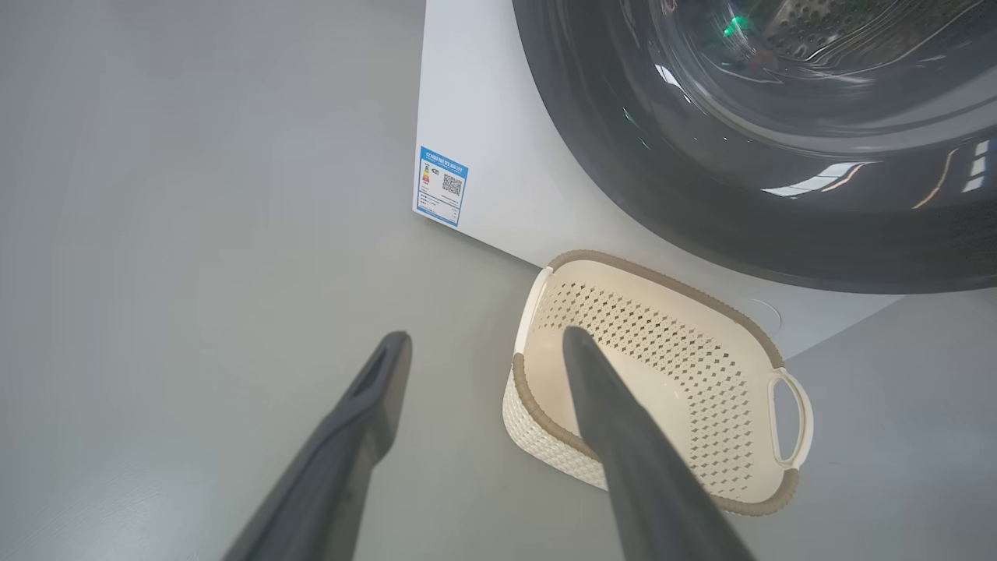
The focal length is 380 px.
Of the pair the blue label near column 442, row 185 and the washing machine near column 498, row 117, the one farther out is the blue label.
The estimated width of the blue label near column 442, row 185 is 6.4 centimeters.
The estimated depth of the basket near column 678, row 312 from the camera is 43.9 centimeters.
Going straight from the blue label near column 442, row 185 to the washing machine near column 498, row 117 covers 13.1 centimeters.
